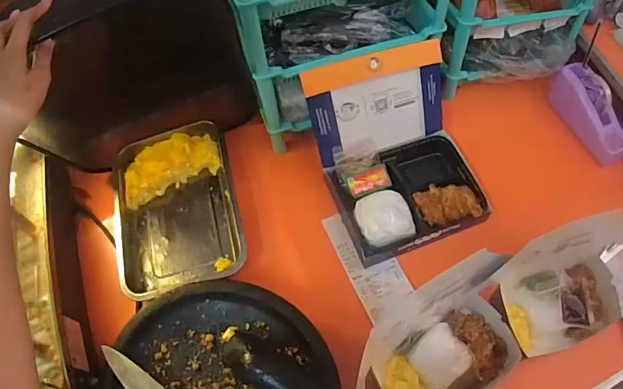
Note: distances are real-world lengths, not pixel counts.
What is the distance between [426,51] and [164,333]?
579mm

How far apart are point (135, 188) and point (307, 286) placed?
35.5 cm

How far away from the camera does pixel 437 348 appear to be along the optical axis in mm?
568

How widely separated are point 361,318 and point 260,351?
15.3cm

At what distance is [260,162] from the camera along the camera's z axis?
2.684 feet

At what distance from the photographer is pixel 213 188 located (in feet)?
2.578

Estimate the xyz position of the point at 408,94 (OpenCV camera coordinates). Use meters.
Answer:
(0.150, -0.162, 0.695)

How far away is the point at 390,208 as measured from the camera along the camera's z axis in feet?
2.268

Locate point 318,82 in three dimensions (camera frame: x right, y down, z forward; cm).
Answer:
(0.9, -16.3, 64.0)

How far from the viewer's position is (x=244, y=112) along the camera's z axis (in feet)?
2.778

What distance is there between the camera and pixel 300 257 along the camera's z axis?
700 mm

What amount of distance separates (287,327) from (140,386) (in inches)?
8.98

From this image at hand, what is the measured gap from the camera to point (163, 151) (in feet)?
2.616

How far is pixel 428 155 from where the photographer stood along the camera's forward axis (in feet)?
2.484

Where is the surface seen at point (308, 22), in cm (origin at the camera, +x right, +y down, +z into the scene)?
(-0.7, -25.5, 63.3)

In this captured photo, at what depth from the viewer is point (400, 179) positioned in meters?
0.730
